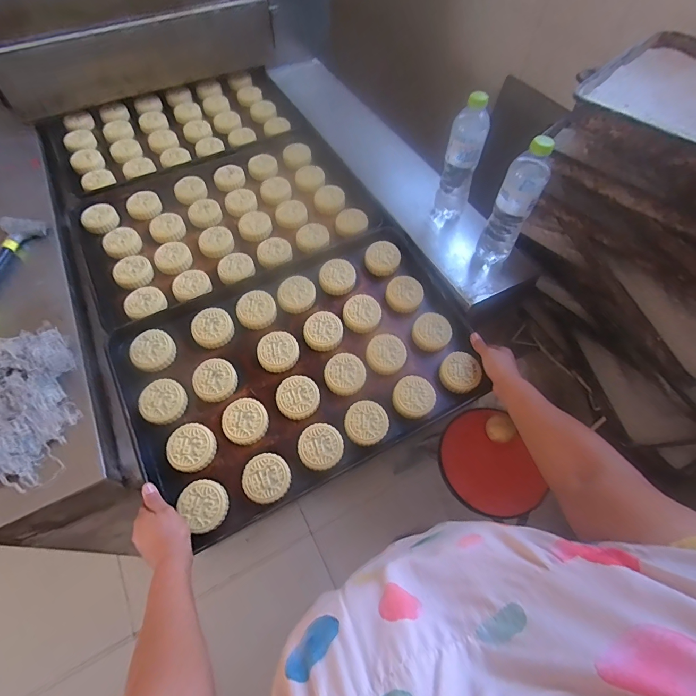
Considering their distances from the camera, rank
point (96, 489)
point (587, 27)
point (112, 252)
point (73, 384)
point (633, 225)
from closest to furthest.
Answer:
point (96, 489)
point (73, 384)
point (633, 225)
point (112, 252)
point (587, 27)

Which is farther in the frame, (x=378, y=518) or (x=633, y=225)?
(x=378, y=518)

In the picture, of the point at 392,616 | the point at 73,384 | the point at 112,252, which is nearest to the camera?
the point at 392,616

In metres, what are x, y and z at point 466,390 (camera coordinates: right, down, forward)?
(0.208, 0.075, 0.660)

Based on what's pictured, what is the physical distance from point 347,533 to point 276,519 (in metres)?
0.26

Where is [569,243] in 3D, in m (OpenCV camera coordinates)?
(0.477, -0.225, 0.804)

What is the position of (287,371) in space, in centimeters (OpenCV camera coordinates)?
(-10.8, 4.2, 66.4)

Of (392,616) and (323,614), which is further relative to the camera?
(323,614)

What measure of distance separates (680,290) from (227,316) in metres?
0.83

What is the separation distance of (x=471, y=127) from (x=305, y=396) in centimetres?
55.6

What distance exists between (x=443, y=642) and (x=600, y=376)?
73.5cm

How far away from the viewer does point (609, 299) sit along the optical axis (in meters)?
0.75

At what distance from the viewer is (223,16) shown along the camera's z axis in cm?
94.1

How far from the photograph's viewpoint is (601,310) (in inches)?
30.97

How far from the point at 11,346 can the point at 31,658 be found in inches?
54.70

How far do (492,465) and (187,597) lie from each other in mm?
787

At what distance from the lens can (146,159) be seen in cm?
91.6

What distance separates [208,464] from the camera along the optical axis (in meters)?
0.58

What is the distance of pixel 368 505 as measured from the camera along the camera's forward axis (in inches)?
55.22

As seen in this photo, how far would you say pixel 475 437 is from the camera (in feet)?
3.26

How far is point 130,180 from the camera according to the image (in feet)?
2.93

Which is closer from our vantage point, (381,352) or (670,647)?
(670,647)

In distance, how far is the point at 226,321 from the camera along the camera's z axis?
679 mm
